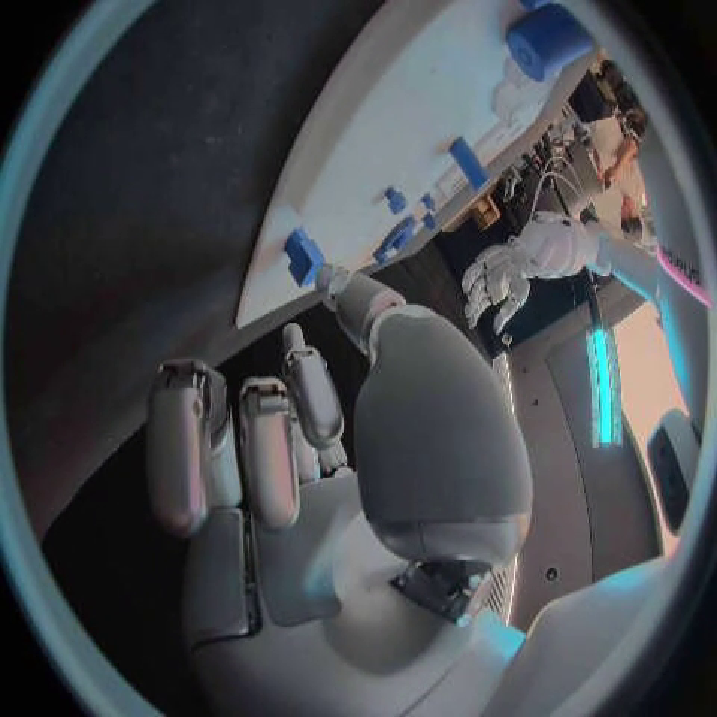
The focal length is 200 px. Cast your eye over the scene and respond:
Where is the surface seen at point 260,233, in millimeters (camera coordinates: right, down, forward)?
(-52, -57, 99)

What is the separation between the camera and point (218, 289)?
4.36 inches

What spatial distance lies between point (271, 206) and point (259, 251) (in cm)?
2.6

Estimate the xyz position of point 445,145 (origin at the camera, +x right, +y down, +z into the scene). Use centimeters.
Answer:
(7.2, -13.2, 11.2)

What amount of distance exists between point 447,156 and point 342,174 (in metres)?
0.12

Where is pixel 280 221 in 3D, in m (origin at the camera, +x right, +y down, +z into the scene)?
(-0.040, -0.062, 0.099)

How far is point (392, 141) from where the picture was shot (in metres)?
0.08

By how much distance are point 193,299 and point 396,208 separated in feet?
0.47

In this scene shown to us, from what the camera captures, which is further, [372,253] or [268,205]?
[372,253]

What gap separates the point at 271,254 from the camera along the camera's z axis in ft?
0.39

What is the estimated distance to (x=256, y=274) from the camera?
123mm

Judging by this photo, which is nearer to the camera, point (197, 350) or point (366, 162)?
point (366, 162)

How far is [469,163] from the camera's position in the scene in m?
0.11

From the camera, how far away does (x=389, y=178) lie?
0.383 feet

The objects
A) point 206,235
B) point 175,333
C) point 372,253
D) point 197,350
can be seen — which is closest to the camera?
point 206,235

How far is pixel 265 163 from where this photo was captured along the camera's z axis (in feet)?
0.22

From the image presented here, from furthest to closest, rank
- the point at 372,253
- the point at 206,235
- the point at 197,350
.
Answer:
the point at 372,253
the point at 197,350
the point at 206,235

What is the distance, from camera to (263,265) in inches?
4.81

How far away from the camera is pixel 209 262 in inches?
3.46

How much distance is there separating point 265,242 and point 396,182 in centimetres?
10.3

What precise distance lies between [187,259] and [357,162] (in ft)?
0.30

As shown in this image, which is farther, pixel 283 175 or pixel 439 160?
pixel 439 160

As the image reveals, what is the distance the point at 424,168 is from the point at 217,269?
167 millimetres
